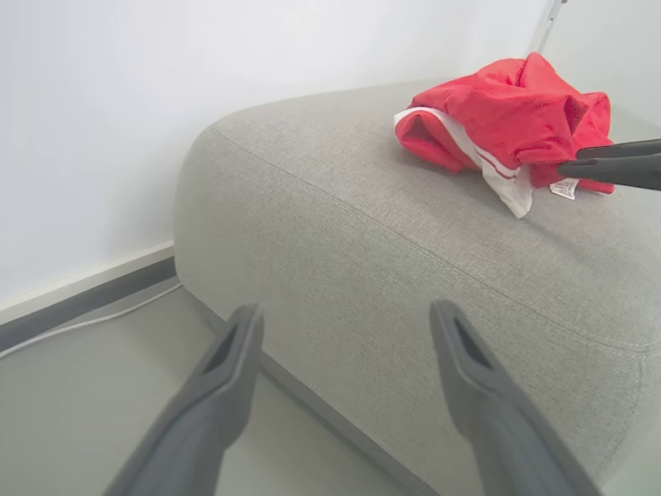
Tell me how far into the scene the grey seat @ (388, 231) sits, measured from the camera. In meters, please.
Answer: 0.365 meters
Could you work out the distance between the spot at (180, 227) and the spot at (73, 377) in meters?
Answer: 0.242 meters
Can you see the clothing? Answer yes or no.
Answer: yes
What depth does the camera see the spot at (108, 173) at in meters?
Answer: 0.566 meters
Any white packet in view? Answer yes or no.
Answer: no
